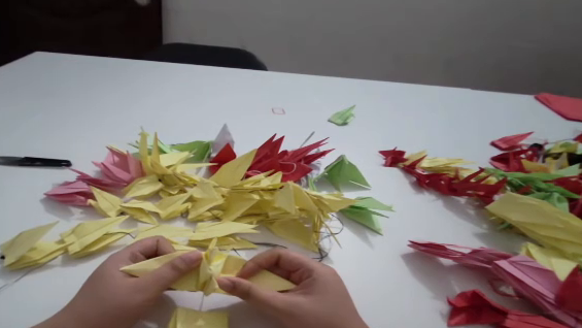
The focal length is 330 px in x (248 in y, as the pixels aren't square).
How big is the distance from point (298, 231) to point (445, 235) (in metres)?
0.175

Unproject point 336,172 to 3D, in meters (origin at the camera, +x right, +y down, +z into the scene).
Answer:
(0.058, 0.017, 0.468)

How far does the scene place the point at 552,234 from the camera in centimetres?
38.9

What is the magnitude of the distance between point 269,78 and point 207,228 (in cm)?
67.6

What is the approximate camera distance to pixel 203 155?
44.6 cm

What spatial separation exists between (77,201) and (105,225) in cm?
6.6

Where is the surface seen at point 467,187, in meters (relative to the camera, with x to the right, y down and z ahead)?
(0.220, 0.047, 0.490)

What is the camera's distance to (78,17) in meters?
1.296

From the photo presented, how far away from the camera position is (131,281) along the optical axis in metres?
0.182

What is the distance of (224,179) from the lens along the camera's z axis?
38.4cm

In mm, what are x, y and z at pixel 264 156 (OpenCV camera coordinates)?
(-36, -12, 442)

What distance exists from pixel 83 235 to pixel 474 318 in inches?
14.43

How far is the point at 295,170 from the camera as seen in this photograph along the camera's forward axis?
1.443ft

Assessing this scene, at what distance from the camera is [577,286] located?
30.5cm

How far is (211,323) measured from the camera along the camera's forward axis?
205 millimetres

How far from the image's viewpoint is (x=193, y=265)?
21.4 centimetres
